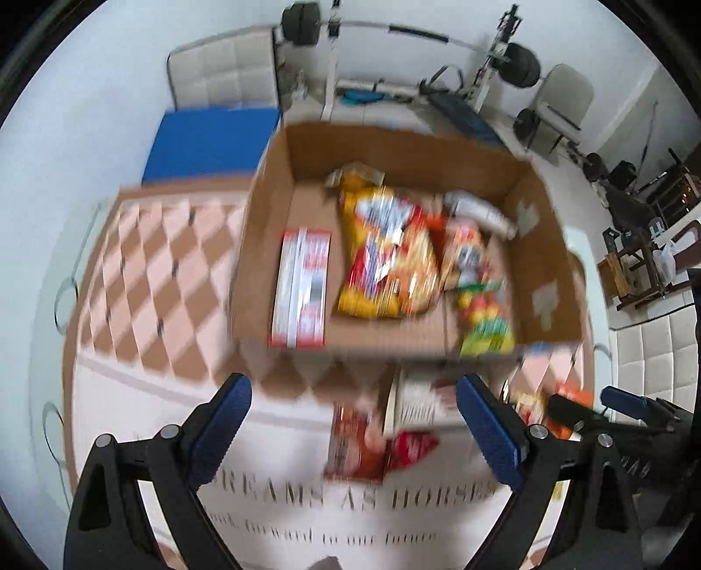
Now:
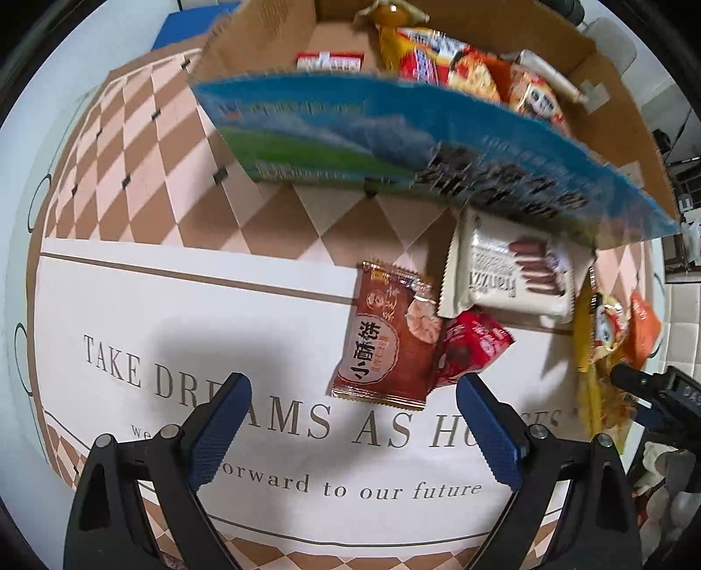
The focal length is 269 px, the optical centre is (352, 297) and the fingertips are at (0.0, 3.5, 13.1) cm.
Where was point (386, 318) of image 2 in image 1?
[352, 436]
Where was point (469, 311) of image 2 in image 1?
[402, 433]
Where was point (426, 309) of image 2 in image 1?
[376, 432]
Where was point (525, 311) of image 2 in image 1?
[442, 427]
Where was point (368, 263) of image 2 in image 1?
[339, 405]
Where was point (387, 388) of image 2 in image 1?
[357, 475]
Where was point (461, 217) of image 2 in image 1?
[397, 374]
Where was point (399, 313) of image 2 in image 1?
[360, 434]
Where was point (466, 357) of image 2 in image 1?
[402, 460]
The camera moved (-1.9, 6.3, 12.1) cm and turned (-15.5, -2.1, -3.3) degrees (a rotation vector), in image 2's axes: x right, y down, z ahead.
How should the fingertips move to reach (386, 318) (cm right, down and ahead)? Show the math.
Same point in image 1: (352, 436)
Lens distortion: too large to triangulate
Depth by eye ≈ 17.3 cm
Right of the camera = (x - centre x) × depth / focal length = (386 - 352) × 17.3 / 269 = 2.2 cm
Down from the camera = (y - centre y) × depth / focal length = (318 - 297) × 17.3 / 269 = 1.4 cm
From the fingertips = (right, down, depth) - fingertips = (2.2, 1.4, 17.3) - (0.0, 3.5, 13.1) = (2.2, -2.1, 4.2) cm
Is that point where the fingertips would close? no
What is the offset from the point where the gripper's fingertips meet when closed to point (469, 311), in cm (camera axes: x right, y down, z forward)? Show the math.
Same point in image 1: (402, 433)
Lens distortion: noticeable, but triangulation still works here
Without the rotation = (402, 433) rotated by (15.5, 2.1, 3.3) degrees = (402, 354)
Shift in x = 402 - 469 = -67 px
Pixels from centre = 402 - 352 = 50 px
Depth = (focal length × move right - pixels from centre × move ahead) / shift = (269 × (-1.9) - 50 × 12.1) / (-67) = (-511.1 - 605) / (-67) = -1116.1 / (-67) = 16.7 cm
Right of the camera ≈ 7.8 cm
Down from the camera ≈ 0.9 cm
From the fingertips = (right, down, depth) - fingertips = (7.8, 0.9, 16.7) - (0.0, 3.5, 13.1) = (7.8, -2.6, 3.6) cm
Is that point where the fingertips would close? no
